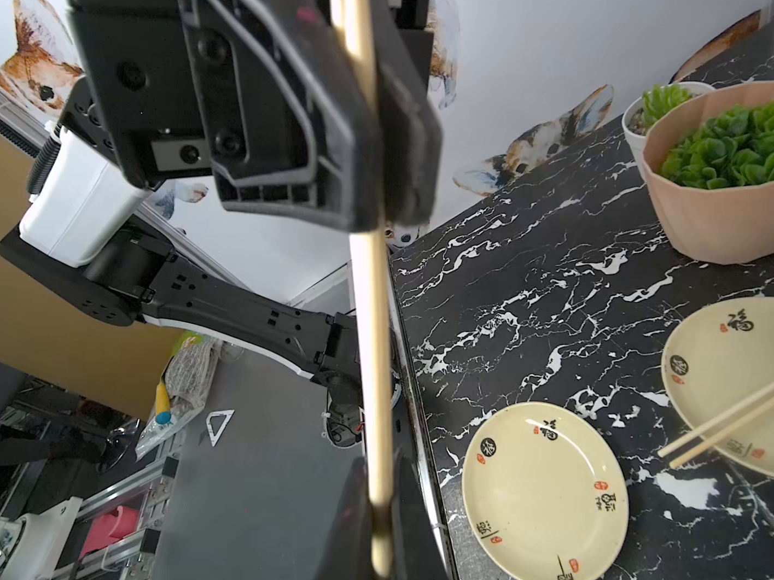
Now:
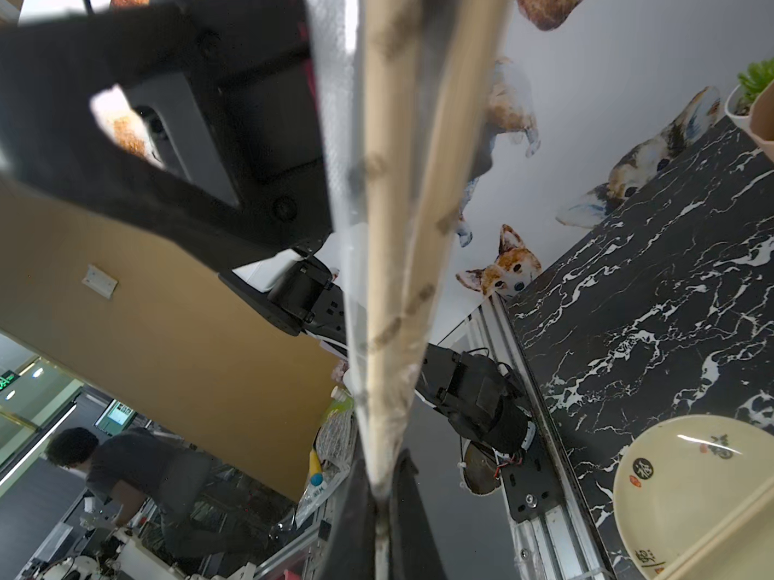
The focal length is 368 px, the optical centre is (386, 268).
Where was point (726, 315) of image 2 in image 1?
[576, 314]
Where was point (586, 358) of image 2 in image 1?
[456, 329]
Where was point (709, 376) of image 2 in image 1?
[553, 366]
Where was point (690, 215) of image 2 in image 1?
[567, 210]
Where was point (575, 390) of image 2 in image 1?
[441, 358]
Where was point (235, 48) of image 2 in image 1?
moved
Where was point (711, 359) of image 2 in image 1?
[557, 351]
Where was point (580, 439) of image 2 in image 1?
[439, 406]
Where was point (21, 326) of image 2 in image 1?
out of view
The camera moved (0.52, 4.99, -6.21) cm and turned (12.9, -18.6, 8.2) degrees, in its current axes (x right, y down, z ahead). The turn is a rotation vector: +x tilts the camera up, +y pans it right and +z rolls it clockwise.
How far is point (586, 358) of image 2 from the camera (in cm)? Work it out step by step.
Same point in image 1: (456, 329)
Lens distortion: small
Corrected for the turn = (456, 329) rotated by (-12.9, 18.6, -8.2) degrees = (621, 412)
Shift in y = 412 - 358 = 54 px
Pixels from centre = 412 - 268 = 144 px
Depth = (focal length × move down - pixels from centre × move ahead) / shift = (368 × 4.99 - 144 × (-6.21)) / 54 = (1836.32 - (-894.24)) / 54 = 2730.56 / 54 = 50.6 cm
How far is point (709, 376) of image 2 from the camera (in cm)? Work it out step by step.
Same point in image 1: (553, 366)
Lens distortion: small
Corrected for the turn = (553, 366) rotated by (-12.9, 18.6, -8.2) degrees = (785, 458)
Shift in y = 458 - 376 = 82 px
Pixels from centre = 458 - 268 = 190 px
Depth = (focal length × move down - pixels from centre × move ahead) / shift = (368 × 4.99 - 190 × (-6.21)) / 82 = (1836.32 - (-1179.9)) / 82 = 3016.22 / 82 = 36.8 cm
